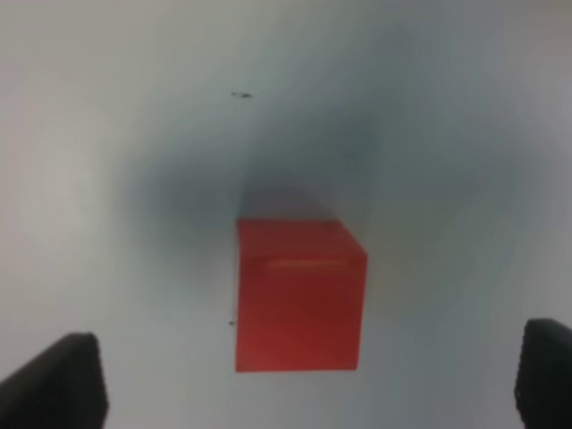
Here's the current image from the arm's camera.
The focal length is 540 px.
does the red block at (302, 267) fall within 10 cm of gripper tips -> Yep
